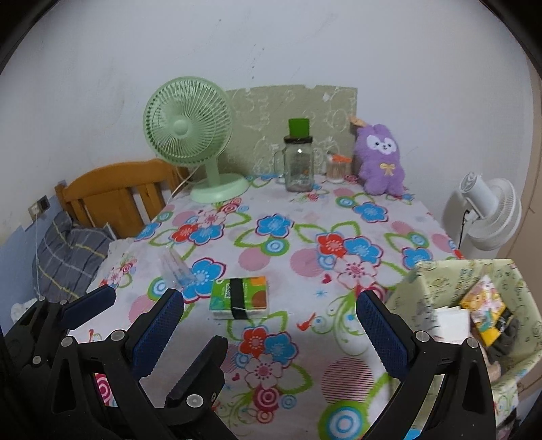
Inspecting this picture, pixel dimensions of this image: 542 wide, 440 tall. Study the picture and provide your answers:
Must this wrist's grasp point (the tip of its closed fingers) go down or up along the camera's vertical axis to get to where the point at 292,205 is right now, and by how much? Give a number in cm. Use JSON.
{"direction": "up", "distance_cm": 9.5}

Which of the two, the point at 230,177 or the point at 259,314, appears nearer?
the point at 259,314

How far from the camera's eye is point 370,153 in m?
0.475

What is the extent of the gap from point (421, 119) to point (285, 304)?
686 mm

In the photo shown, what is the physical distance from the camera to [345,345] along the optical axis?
0.661 ft

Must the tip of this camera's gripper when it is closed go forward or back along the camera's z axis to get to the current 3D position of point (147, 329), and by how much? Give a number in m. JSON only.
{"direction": "back", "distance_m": 0.059}

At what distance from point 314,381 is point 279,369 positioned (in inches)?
1.59

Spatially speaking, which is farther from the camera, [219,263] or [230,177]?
[230,177]

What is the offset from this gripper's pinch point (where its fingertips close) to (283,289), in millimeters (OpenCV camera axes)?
(18, 43, 151)

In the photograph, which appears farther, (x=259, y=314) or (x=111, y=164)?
(x=111, y=164)

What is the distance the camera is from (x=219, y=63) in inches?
17.73

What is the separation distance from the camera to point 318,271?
0.302m

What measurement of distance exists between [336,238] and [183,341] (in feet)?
0.971

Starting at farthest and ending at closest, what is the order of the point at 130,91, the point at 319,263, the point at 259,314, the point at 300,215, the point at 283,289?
the point at 130,91 → the point at 300,215 → the point at 319,263 → the point at 283,289 → the point at 259,314

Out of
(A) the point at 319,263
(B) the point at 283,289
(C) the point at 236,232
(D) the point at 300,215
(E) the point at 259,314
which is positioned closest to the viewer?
(E) the point at 259,314

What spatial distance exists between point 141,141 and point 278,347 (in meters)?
0.764

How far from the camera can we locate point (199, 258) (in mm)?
347

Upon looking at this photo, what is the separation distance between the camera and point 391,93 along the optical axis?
0.444 meters

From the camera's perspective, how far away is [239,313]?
0.237 meters

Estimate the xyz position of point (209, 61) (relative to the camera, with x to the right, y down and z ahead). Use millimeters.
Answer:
(-179, -508, 445)

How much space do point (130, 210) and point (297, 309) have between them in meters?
0.827

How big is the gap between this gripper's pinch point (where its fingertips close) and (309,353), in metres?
0.128

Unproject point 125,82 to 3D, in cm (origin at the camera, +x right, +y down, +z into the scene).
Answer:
(-51.3, -53.6, 46.2)

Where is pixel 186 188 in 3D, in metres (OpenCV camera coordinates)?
(-0.268, -0.142, 0.629)

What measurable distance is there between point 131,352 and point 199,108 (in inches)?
16.72

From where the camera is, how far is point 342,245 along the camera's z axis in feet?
1.124

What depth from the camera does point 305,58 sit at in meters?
0.427
